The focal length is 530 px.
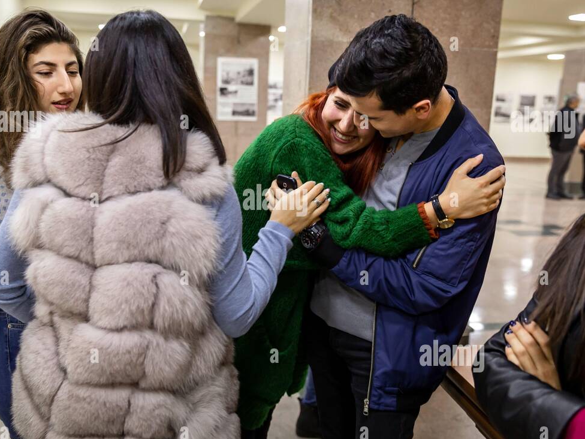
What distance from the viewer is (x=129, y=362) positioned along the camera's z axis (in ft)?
3.93

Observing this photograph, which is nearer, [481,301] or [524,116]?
[481,301]

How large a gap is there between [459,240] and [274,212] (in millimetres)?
532

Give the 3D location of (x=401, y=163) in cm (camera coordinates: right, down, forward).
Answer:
(34, -17, 167)

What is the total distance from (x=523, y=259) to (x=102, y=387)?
678 centimetres

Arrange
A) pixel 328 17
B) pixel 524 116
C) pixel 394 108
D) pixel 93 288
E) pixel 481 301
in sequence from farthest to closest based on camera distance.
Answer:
pixel 524 116
pixel 481 301
pixel 328 17
pixel 394 108
pixel 93 288

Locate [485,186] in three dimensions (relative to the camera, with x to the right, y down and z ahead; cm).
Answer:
(53, -9, 149)

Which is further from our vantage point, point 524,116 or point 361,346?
point 524,116

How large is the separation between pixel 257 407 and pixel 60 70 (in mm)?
1306

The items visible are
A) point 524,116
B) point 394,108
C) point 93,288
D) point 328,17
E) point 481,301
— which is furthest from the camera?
point 524,116

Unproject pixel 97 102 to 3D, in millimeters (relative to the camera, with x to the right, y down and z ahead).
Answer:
(-459, -275, 1248)

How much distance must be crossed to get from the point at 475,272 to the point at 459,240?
17 centimetres

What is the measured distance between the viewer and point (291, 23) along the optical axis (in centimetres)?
341

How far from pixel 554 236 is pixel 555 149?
419 centimetres

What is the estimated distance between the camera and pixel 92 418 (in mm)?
1234

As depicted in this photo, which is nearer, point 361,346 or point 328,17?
point 361,346

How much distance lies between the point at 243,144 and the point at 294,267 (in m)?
10.7

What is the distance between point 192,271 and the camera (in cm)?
120

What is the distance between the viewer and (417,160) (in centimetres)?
163

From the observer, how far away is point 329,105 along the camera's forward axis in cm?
167

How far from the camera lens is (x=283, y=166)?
5.38 ft

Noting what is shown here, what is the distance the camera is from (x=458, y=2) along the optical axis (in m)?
3.22

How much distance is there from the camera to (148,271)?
46.7 inches
